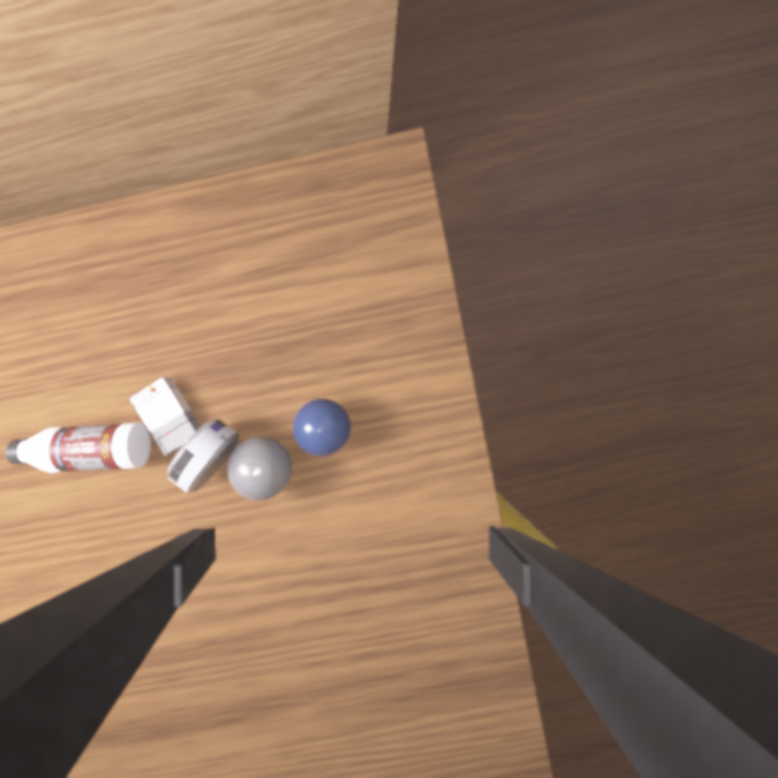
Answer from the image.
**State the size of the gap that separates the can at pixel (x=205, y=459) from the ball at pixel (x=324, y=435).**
around 65 mm

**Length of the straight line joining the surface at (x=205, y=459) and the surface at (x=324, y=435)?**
around 128 mm

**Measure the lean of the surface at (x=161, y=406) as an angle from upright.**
around 90 deg

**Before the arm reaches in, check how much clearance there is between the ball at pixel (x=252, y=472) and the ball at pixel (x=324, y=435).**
around 17 mm

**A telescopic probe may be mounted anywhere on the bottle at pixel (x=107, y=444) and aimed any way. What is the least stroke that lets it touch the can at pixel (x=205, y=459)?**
around 48 mm

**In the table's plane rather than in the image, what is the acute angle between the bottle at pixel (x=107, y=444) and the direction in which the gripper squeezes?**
around 3 deg

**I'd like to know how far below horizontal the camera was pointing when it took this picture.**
around 86 deg

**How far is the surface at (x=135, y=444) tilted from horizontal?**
around 90 deg

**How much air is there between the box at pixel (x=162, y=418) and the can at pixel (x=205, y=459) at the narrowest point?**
around 8 mm

